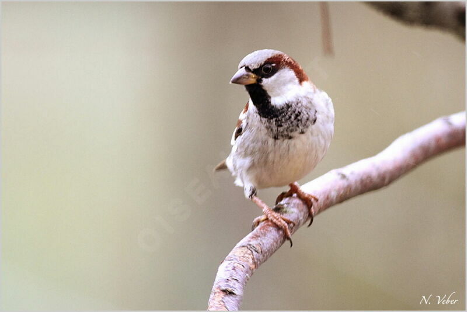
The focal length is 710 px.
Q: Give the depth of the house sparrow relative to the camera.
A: 35.4 cm
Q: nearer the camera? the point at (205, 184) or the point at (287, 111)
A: the point at (287, 111)
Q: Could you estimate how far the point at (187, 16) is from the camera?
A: 48.4 cm
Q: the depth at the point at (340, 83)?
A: 42.6 cm
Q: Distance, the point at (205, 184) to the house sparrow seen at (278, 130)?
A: 10.2 cm
